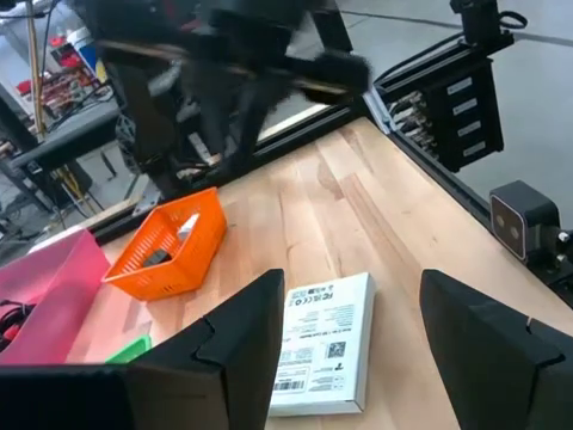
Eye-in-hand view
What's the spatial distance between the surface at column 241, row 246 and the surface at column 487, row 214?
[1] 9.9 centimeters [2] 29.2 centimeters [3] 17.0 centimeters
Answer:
2
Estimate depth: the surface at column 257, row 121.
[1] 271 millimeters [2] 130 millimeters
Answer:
1
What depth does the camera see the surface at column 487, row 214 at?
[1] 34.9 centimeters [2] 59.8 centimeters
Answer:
1
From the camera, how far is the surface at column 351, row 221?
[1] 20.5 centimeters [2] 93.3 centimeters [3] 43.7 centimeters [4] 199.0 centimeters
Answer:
3
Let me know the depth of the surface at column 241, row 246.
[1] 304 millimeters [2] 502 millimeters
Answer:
2
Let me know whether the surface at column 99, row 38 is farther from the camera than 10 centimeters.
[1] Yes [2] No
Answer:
1
